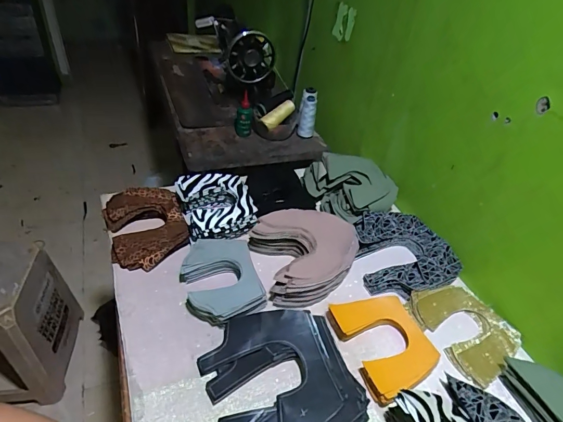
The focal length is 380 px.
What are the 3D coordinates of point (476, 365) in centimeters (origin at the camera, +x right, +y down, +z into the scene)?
(29.8, 23.6, 57.9)

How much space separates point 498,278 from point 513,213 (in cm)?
12.1

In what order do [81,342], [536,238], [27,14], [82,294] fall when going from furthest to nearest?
[27,14] > [82,294] > [81,342] > [536,238]

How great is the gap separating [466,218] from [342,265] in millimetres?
255

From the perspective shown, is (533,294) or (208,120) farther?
(208,120)

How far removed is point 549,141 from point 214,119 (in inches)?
30.73

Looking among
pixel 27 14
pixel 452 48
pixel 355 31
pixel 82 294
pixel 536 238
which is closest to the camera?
pixel 536 238

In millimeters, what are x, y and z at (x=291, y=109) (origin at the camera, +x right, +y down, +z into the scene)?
(27, -269, 1006)

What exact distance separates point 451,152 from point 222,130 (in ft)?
1.903

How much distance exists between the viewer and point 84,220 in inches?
65.39

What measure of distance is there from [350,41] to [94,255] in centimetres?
122.4

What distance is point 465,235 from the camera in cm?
70.5

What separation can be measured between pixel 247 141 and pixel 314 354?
24.14 inches

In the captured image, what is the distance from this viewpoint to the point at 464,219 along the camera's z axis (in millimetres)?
700

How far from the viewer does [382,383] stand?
0.531m

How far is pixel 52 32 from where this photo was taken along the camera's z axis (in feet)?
7.126

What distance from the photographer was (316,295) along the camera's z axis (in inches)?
24.73

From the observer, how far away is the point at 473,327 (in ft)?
2.076

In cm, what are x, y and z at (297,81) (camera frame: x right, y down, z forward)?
(4.9, -39.0, 114.4)

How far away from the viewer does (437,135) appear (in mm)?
713

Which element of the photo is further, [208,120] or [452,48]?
[208,120]

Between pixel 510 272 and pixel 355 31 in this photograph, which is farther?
pixel 355 31

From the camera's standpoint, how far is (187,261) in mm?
633
